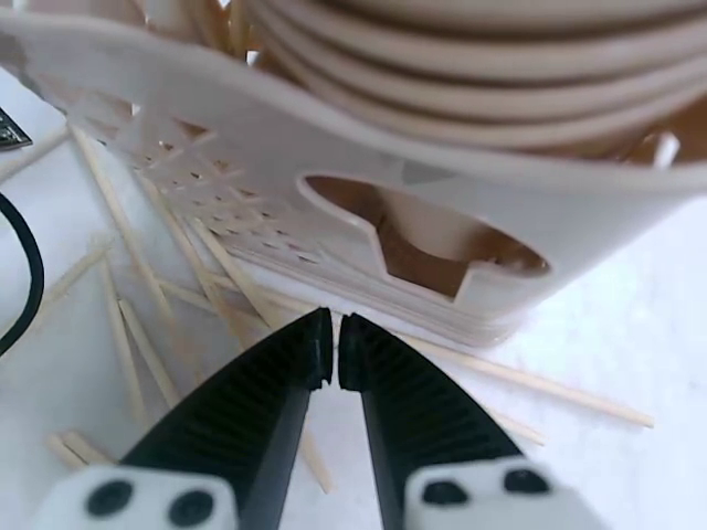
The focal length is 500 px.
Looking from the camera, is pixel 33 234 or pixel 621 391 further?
pixel 33 234

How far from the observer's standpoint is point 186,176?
5.08 inches

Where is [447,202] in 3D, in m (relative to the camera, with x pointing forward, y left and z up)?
(0.079, -0.013, 0.010)

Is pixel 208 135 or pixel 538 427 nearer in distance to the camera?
pixel 208 135

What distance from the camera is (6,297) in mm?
241

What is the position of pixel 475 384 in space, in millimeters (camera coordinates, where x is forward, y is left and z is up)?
(205, -45, -49)

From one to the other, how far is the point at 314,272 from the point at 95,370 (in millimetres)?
112

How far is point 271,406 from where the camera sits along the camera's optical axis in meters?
0.099

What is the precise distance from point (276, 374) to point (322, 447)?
0.107 meters

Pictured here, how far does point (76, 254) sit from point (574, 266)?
0.766ft

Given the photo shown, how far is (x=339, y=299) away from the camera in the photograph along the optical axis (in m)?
0.221

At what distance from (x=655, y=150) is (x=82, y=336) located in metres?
0.237

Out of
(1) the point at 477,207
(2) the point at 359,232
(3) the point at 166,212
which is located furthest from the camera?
(3) the point at 166,212

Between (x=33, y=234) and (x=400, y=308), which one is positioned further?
(x=33, y=234)

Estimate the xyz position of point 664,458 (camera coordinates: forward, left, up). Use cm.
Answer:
(19.0, -11.3, -7.4)

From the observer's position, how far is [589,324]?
0.207 meters

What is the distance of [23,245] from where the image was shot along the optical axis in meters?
0.248

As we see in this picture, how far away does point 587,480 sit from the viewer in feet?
0.625

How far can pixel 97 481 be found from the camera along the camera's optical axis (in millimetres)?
75

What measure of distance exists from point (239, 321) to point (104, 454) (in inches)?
3.10

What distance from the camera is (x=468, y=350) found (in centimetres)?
20.8

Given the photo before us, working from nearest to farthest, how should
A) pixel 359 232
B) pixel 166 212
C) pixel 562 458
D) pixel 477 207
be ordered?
pixel 477 207
pixel 359 232
pixel 562 458
pixel 166 212

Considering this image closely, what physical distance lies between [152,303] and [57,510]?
172 mm
